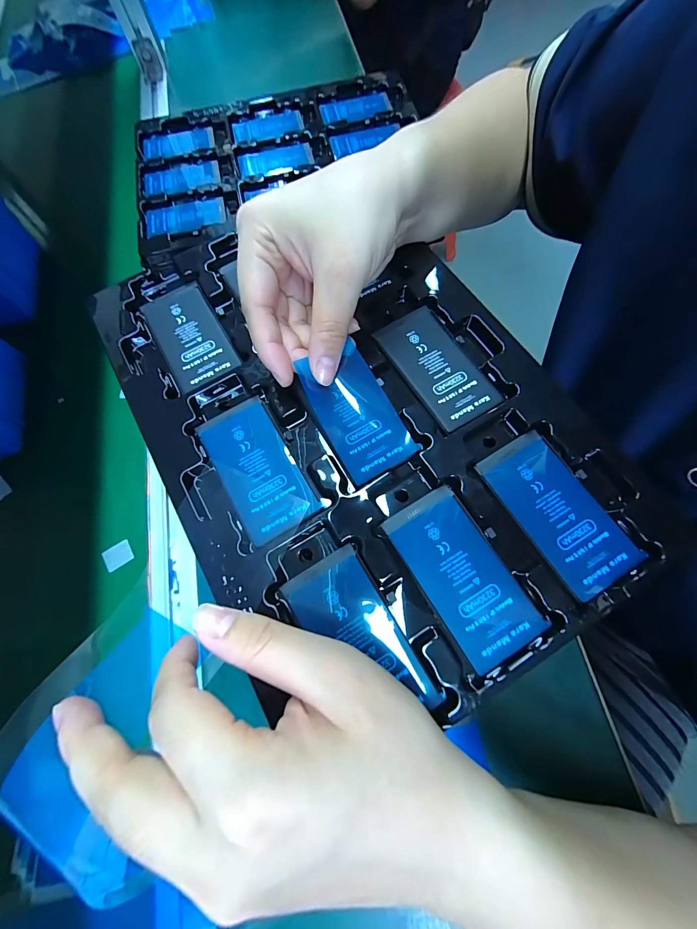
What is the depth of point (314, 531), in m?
0.20
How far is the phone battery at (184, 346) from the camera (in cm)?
23.3
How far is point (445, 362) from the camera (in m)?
0.21
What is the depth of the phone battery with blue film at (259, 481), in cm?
20.0
